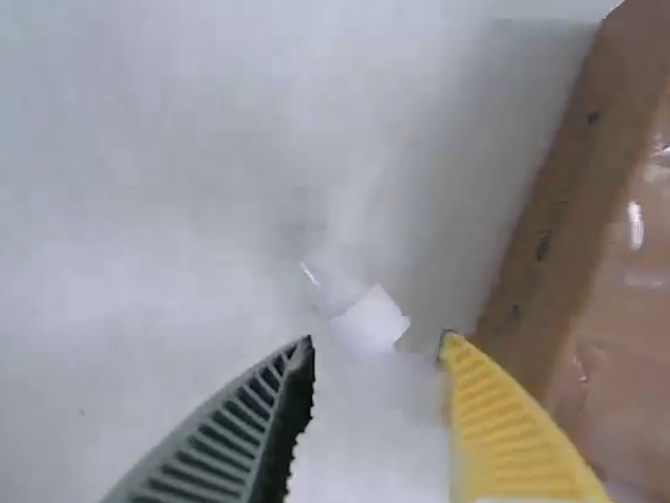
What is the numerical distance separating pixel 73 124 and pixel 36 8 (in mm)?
39

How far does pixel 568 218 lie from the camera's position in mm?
148

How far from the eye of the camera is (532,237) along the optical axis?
0.166 meters

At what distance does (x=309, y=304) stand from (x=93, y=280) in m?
0.070

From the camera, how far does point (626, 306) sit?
0.591ft

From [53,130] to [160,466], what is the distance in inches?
4.98

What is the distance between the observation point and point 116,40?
0.569 feet

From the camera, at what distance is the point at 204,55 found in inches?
6.91

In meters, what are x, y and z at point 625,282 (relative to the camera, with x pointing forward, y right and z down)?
(0.180, 0.100, 0.011)

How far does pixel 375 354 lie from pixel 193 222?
7.6 centimetres

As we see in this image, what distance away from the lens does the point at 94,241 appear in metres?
0.171

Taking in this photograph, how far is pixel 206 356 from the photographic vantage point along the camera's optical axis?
0.570 feet

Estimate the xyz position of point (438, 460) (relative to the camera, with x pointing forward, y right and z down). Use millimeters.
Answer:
(180, 36, 72)

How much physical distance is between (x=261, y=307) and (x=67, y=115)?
0.286 feet

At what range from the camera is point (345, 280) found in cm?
17.7

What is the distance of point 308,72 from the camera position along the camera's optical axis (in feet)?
0.584

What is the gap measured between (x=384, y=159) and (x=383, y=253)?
0.105ft

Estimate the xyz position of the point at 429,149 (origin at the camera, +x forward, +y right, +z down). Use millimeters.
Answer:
(181, 32, -35)
